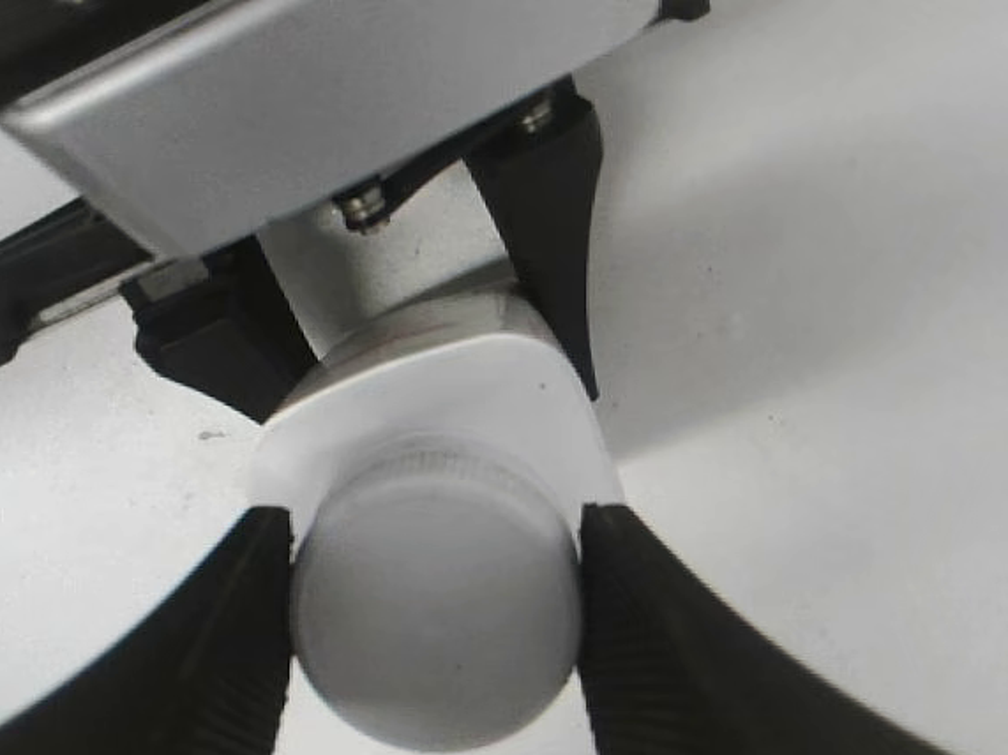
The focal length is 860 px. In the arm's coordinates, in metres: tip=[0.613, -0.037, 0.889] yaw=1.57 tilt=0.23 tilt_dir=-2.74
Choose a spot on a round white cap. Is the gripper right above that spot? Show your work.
Round white cap: pixel (435, 609)
Where the gripper would land: (439, 572)
Gap right in the image: about 0.001 m
Gap up in the image: about 0.003 m
Image right, in the arm's axes = (cos(yaw), sin(yaw)) = (cos(1.57), sin(1.57)) = (0.001, 1.000)
Image up, in the arm's axes = (-sin(yaw), cos(yaw)) = (-1.000, 0.001)
Move = gap right * image right + gap up * image up = 0.001 * (0.001, 1.000) + 0.003 * (-1.000, 0.001) = (-0.003, 0.001) m
Goal = tip + move = (0.613, -0.037) + (-0.003, 0.001) = (0.610, -0.036) m
Length of the move = sqrt((-0.003)^2 + 0.001^2) = 0.003 m
Lined up (within 0.02 m)? 0.003 < 0.02, so yes
